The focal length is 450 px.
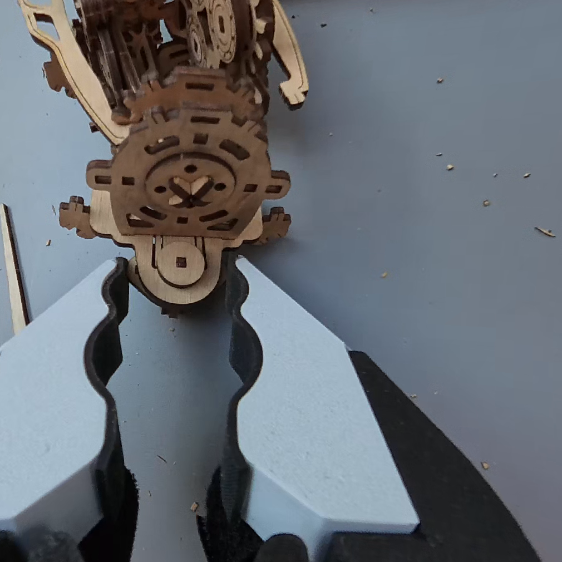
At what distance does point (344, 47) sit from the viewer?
18.0 cm

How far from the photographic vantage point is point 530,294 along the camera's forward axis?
157mm

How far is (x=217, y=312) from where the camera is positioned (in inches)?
6.34

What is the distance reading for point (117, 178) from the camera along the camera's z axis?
10.8cm

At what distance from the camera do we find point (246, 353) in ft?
0.334

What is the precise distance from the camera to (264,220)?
15.3 centimetres

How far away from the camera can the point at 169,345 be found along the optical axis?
15.9 centimetres

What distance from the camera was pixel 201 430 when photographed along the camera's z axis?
15.2 cm

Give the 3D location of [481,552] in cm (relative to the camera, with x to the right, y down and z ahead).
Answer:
(2.5, 3.6, 6.5)

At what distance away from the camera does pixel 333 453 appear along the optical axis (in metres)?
0.075
